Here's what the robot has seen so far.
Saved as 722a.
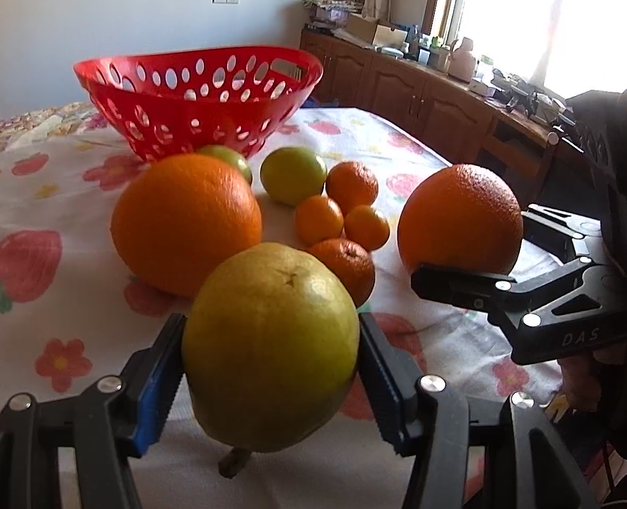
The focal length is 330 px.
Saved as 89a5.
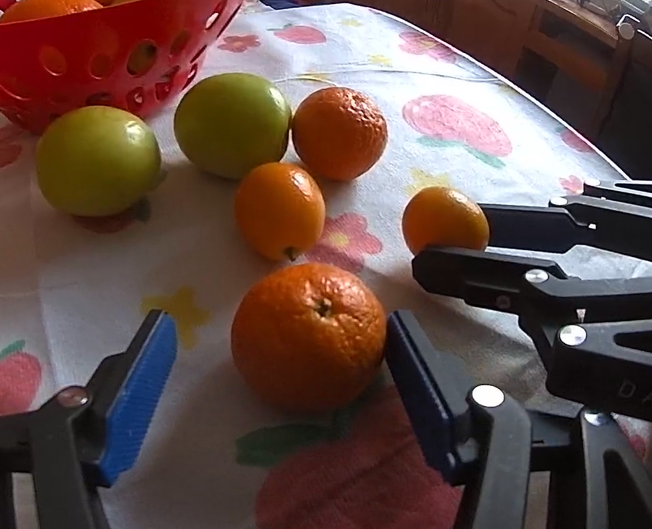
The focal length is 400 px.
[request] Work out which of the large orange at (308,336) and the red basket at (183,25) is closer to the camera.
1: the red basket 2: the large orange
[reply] 2: the large orange
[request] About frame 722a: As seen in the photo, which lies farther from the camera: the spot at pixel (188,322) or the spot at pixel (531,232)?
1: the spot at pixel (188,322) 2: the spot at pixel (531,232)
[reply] 2: the spot at pixel (531,232)
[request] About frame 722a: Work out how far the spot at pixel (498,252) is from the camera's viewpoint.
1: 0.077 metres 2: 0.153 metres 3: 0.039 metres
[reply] 2: 0.153 metres
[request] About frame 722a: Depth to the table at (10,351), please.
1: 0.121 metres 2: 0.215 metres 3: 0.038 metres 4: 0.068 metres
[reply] 1: 0.121 metres
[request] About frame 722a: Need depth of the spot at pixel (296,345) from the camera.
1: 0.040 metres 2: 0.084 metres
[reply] 2: 0.084 metres
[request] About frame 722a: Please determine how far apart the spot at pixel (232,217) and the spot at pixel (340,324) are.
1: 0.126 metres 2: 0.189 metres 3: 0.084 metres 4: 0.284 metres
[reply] 3: 0.084 metres
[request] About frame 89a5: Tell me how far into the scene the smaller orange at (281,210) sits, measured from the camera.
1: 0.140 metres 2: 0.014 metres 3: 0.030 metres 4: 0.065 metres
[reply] 1: 0.140 metres
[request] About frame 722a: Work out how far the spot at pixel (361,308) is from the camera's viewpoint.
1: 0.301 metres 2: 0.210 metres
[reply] 2: 0.210 metres
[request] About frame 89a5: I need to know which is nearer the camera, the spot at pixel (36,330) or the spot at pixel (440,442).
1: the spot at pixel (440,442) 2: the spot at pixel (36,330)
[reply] 1: the spot at pixel (440,442)
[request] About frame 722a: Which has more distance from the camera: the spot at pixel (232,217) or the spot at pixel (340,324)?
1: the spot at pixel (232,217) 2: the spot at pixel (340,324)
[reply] 1: the spot at pixel (232,217)
